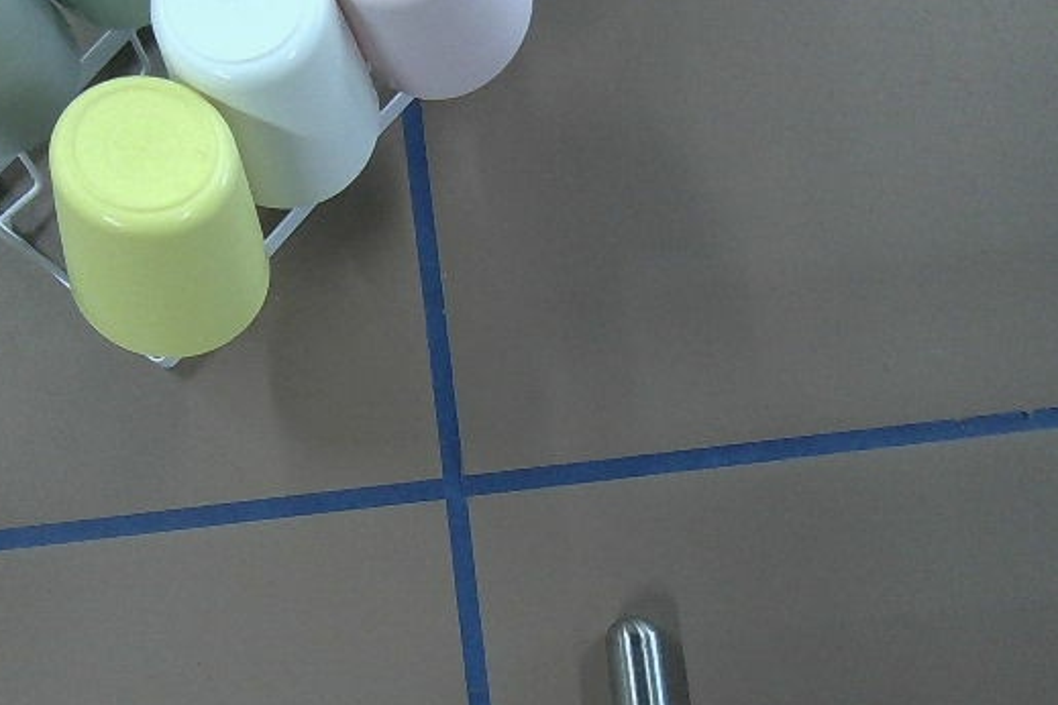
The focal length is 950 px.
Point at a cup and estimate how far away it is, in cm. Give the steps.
Pixel: (162, 239)
Edges: (122, 80), (190, 355)
Span in the image = √((190 - 122)² + (355 - 80)²) = 283 px
Real span ≈ 9.7 cm
Depth = focal length × real span / span in the image = 950 × 9.7 / 283 = 32.6 cm
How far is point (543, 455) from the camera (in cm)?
44.0
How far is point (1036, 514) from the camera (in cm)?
43.0
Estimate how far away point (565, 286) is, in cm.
44.7
